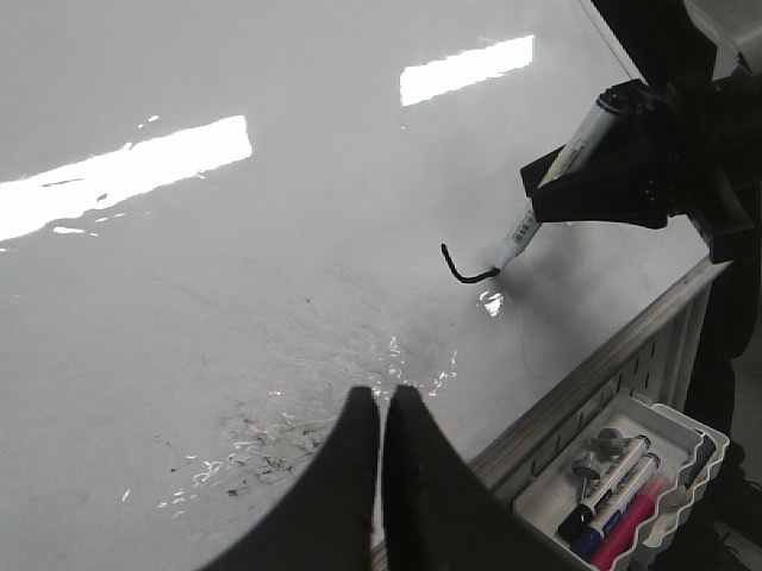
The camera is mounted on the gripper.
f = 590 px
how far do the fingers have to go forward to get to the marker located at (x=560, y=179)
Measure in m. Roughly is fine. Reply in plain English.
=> Looking down the gripper's axis, the fingertips are behind the marker located at (x=560, y=179) by 0.24m.
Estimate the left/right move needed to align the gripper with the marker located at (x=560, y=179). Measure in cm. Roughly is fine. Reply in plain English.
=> For the fingers to line up with the marker located at (x=560, y=179), the hand should shift 11cm to the right.
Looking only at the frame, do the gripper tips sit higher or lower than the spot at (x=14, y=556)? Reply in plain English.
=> In the frame, the gripper tips appear higher than the spot at (x=14, y=556).
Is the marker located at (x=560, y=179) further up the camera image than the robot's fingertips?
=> Yes.
